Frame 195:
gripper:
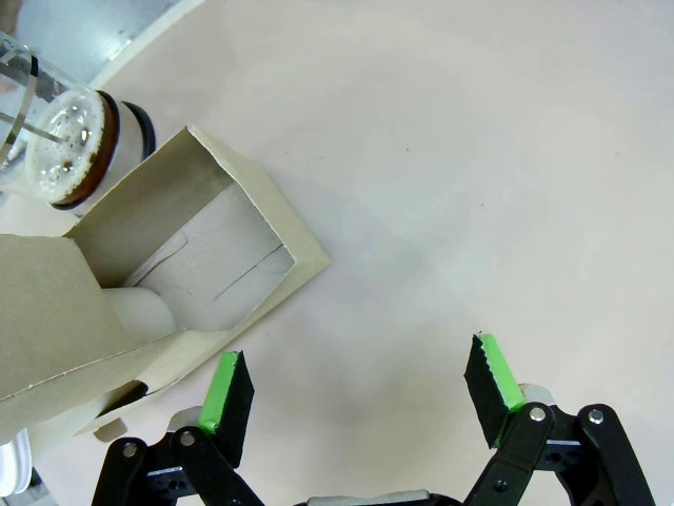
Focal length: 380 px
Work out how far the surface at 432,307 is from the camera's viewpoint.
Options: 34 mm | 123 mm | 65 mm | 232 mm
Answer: 232 mm
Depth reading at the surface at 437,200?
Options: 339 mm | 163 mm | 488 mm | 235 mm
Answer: 235 mm
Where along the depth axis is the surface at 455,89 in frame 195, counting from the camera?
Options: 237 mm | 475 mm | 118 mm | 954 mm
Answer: 237 mm
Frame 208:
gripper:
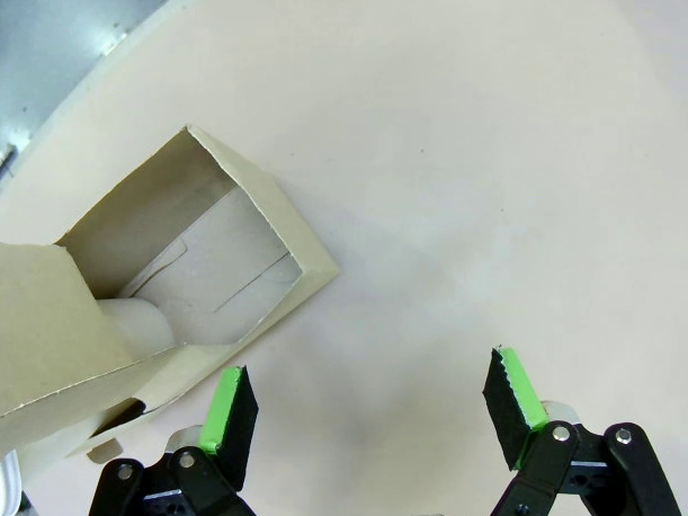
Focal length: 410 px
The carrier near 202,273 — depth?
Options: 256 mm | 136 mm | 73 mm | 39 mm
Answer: 256 mm
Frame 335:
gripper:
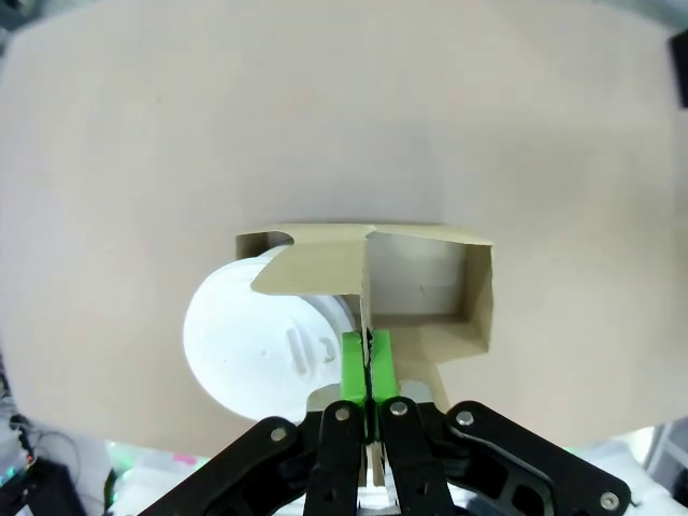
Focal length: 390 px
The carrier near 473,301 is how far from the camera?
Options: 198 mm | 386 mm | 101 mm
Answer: 386 mm
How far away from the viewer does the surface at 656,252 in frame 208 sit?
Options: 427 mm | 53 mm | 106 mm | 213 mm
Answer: 213 mm
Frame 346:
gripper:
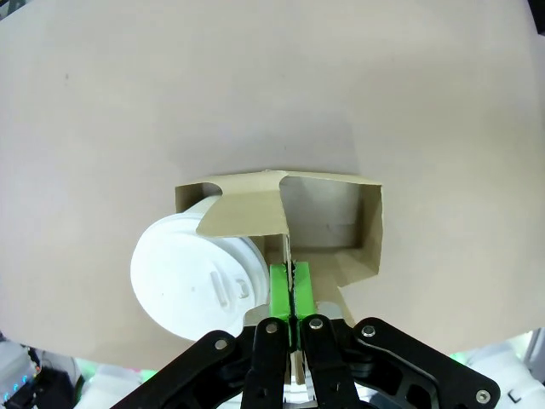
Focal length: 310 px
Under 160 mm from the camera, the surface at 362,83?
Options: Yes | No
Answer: No
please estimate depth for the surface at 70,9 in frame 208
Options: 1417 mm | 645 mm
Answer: 1417 mm
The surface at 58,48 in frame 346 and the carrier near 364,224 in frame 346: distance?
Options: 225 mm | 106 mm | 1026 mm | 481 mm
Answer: 481 mm
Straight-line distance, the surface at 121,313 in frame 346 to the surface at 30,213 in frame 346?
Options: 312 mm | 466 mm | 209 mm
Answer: 209 mm
